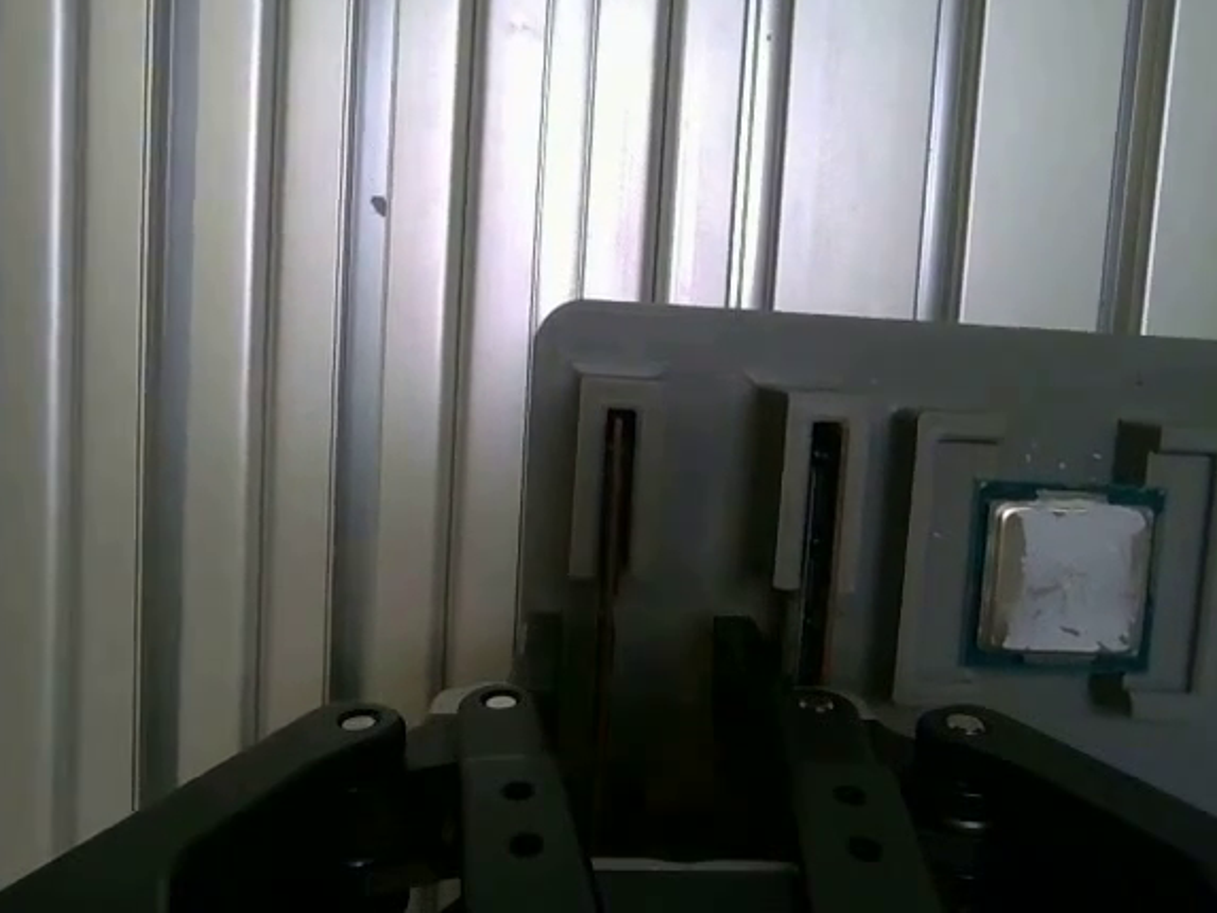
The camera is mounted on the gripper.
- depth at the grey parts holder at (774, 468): 15.7 cm
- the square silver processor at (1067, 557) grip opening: 3.2 cm
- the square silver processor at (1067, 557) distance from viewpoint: 15.8 cm
